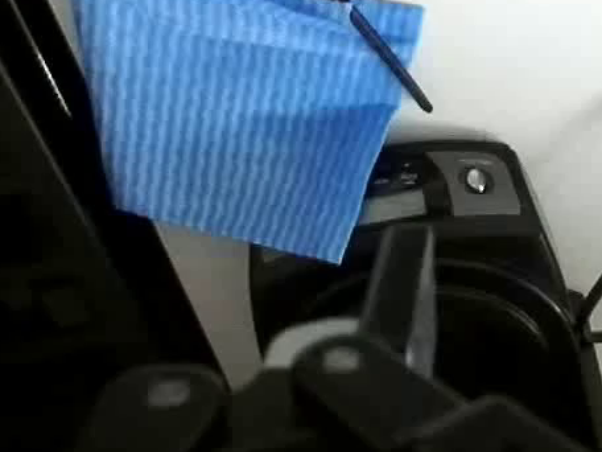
Query: How far is the surface at (66, 201) from where the picture was taken?
Result: 49.2 centimetres
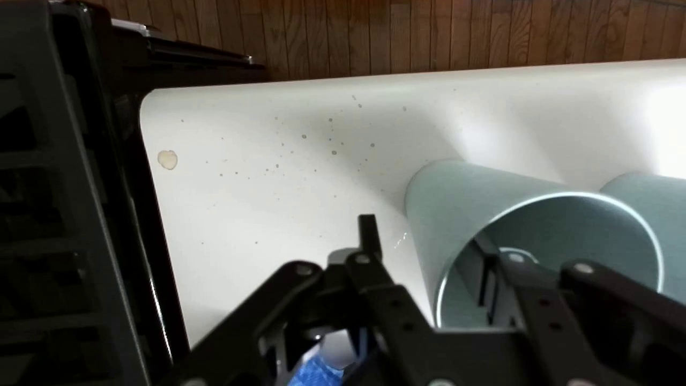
Query: How far is the surface at (31, 121) from where the picture was taken?
Result: 20.2 centimetres
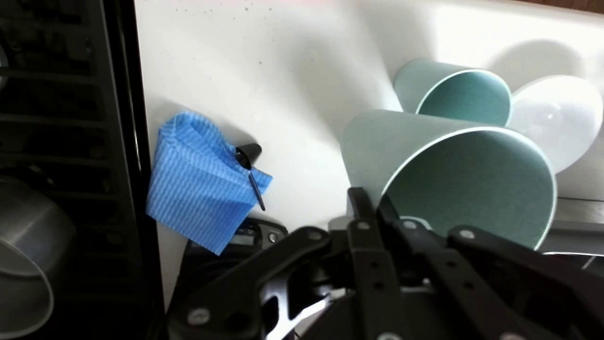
Query: How far is the surface at (565, 55) from where the picture was taken?
Result: 41.6 centimetres
